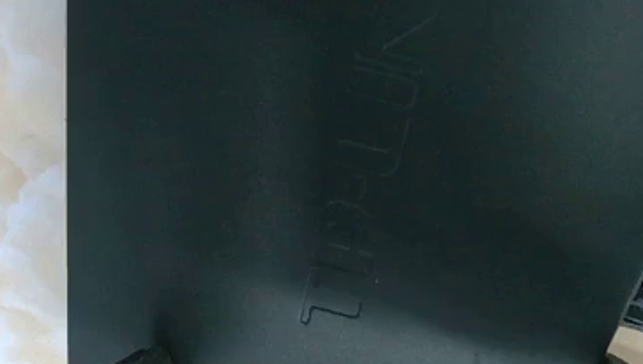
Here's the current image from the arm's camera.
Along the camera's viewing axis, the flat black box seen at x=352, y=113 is 120 mm out.
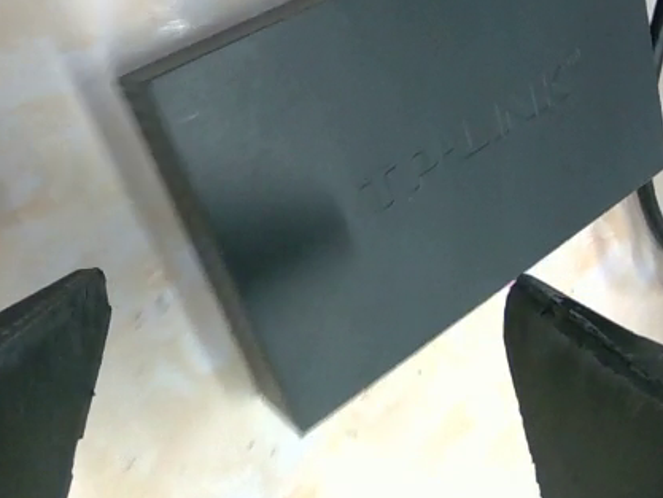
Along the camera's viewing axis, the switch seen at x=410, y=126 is 177 mm out.
